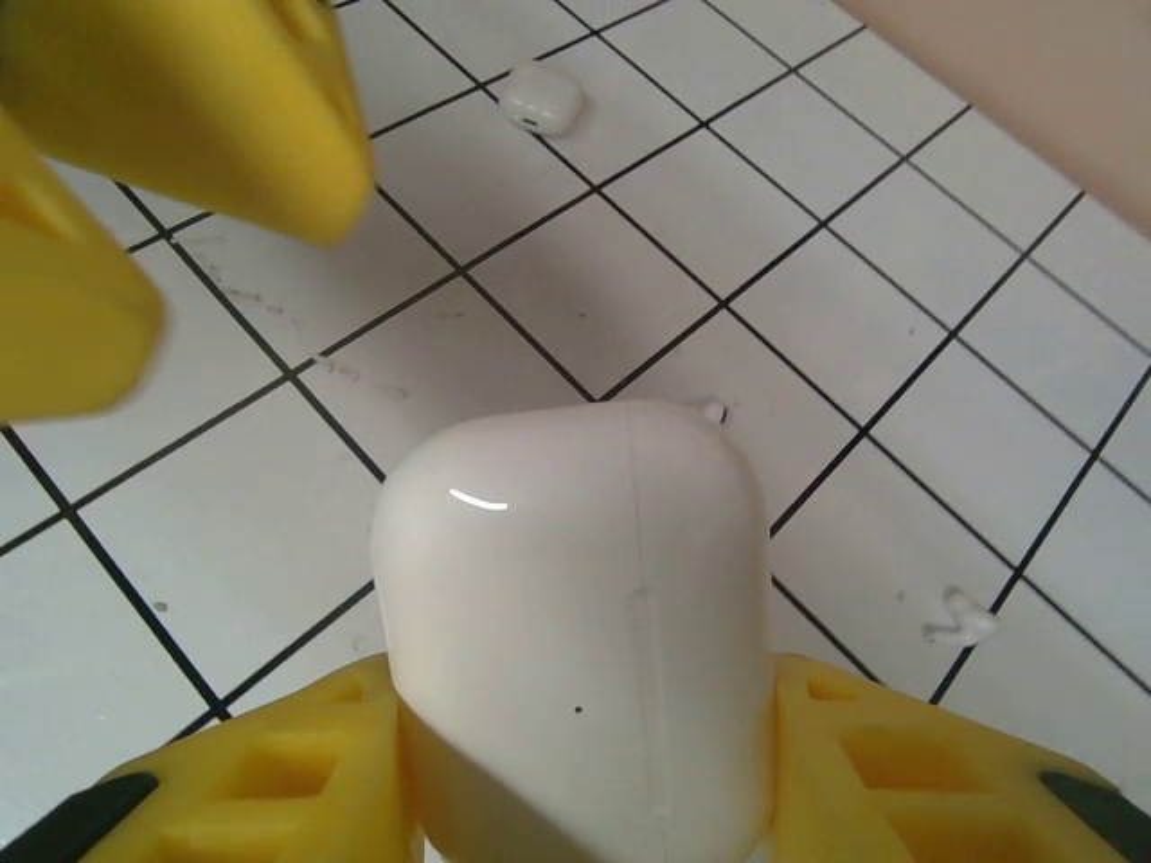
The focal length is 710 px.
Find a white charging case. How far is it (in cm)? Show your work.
Pixel: (569, 558)
Edges: (391, 647), (765, 628)
Apparent size = √((765 − 391)² + (647 − 628)²) = 374 px
Actual size ≈ 4.0 cm
Distance from the camera = focal length × actual size / apparent size = 710 × 4.0 / 374 = 7.6 cm
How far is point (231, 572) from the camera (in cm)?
27.7
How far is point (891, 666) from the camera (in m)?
0.31
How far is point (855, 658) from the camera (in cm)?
31.1
